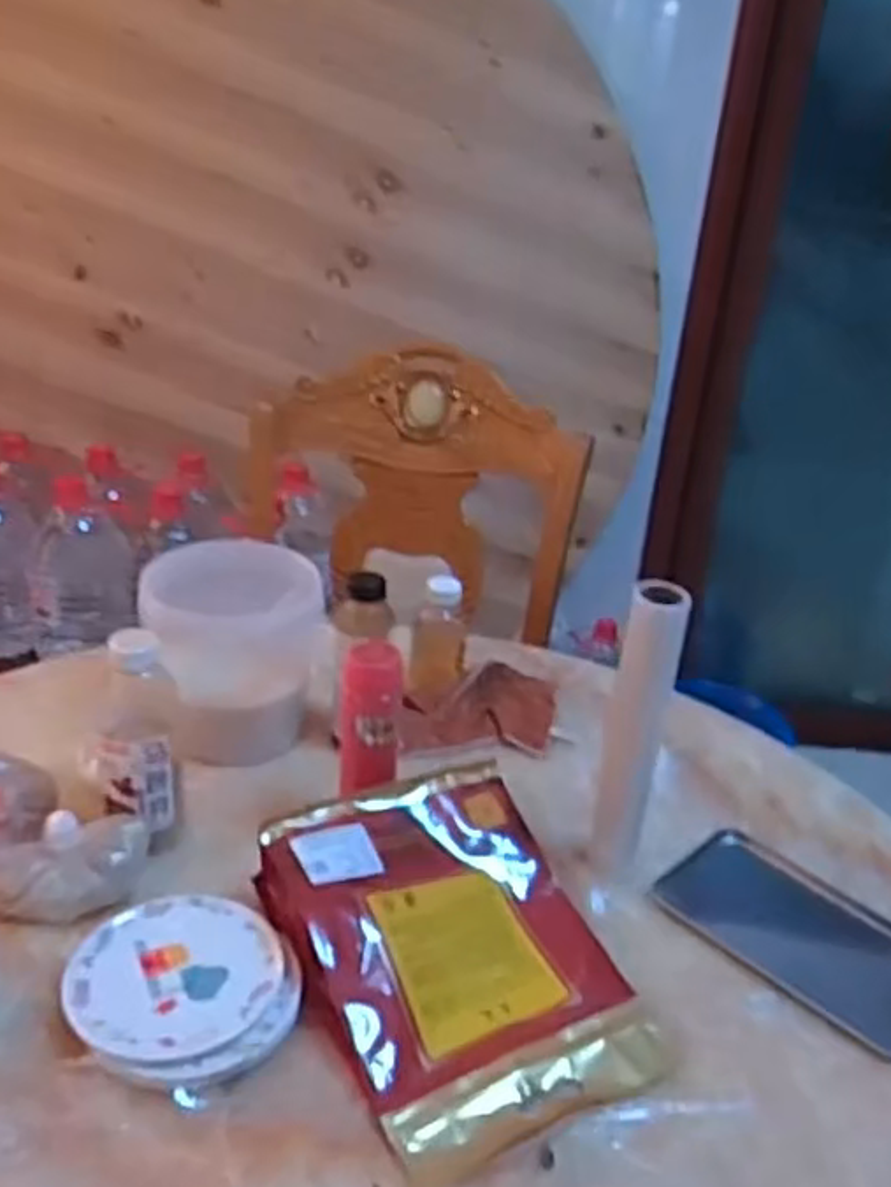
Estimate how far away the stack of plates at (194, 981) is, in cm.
83.3
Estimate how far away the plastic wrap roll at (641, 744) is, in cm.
96.2
